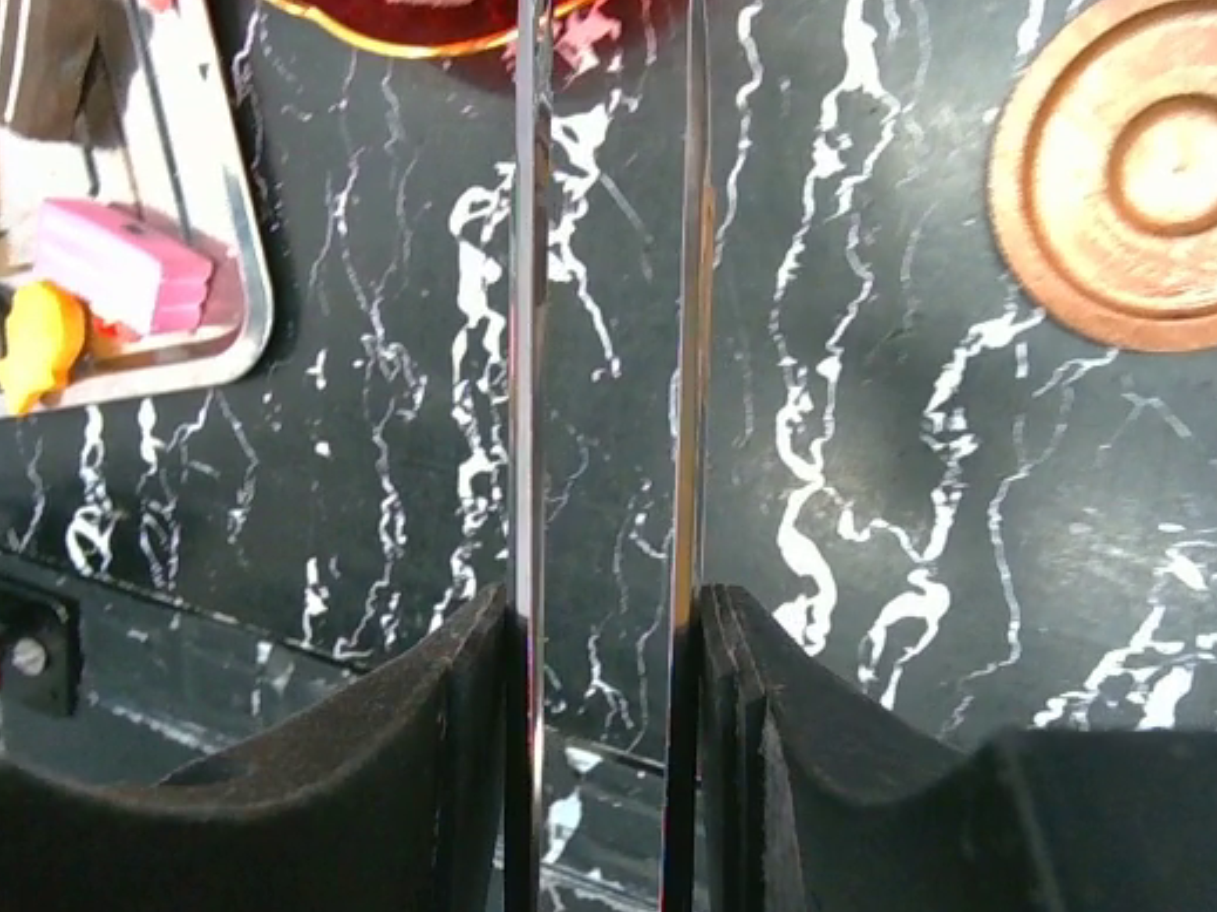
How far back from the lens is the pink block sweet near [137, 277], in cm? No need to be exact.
37 cm
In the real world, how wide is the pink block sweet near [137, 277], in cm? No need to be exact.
4 cm
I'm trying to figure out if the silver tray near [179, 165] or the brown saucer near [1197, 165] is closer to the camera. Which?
the brown saucer
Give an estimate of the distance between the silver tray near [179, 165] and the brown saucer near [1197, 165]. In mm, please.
384 mm
